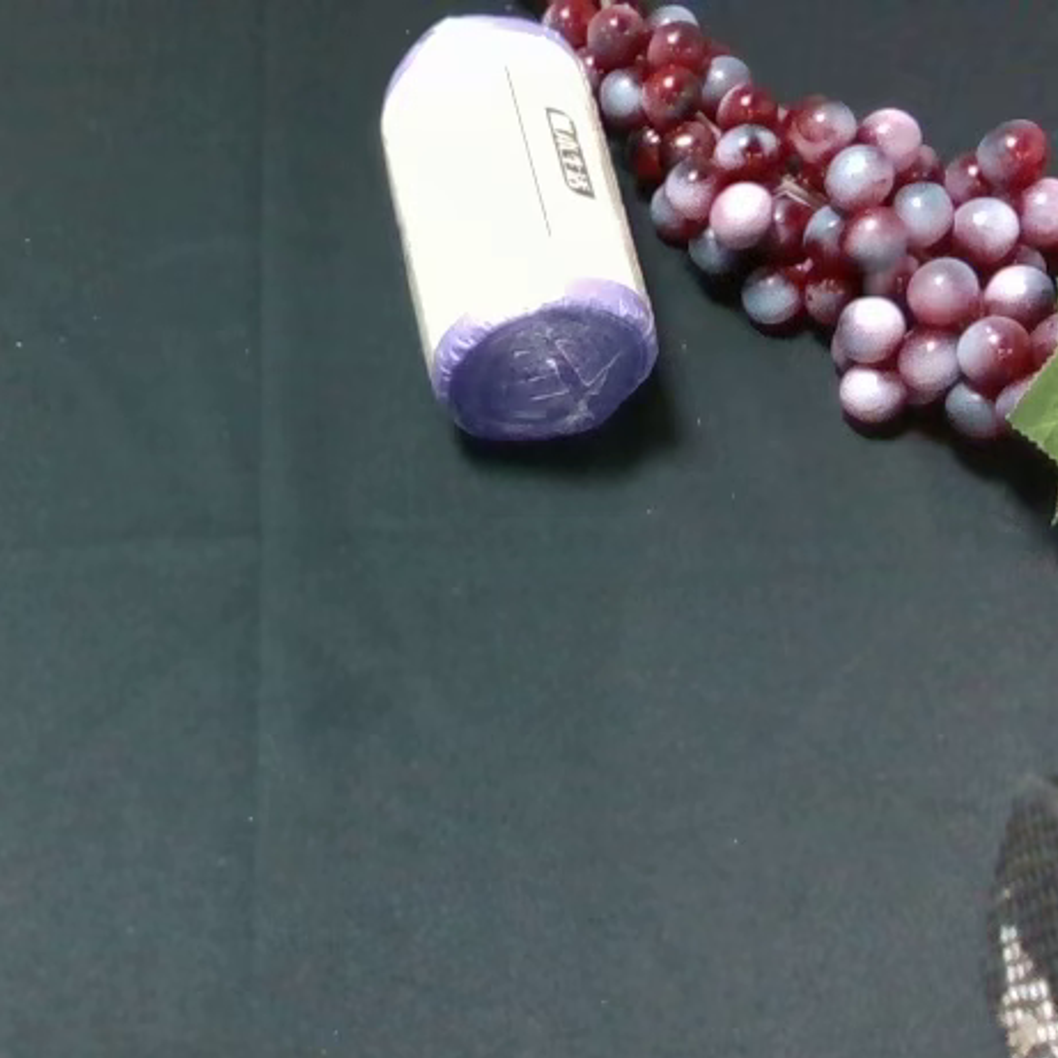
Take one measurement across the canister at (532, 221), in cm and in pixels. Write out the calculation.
Real size ≈ 6.4 cm
Opposite edges: (403, 249), (623, 203)
Size in pixels = sqrt((623 - 403)^2 + (249 - 203)^2) = 225 px
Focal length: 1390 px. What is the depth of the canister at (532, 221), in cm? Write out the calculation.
Distance = focal length * real size / size in pixels = 1390 * 6.4 / 225 = 39.5 cm
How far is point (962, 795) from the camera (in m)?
0.364
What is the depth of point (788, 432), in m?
0.422
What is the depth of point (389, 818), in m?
0.361
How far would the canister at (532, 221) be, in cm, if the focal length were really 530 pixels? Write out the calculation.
Distance = focal length * real size / size in pixels = 530 * 6.4 / 225 = 15.1 cm
